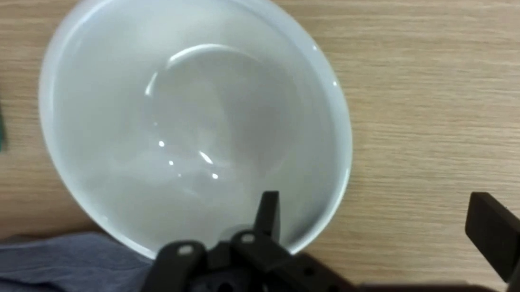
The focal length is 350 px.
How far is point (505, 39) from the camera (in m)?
0.17
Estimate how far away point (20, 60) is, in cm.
20.0
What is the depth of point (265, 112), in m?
0.20
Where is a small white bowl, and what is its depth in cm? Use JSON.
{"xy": [195, 110], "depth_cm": 19.8}
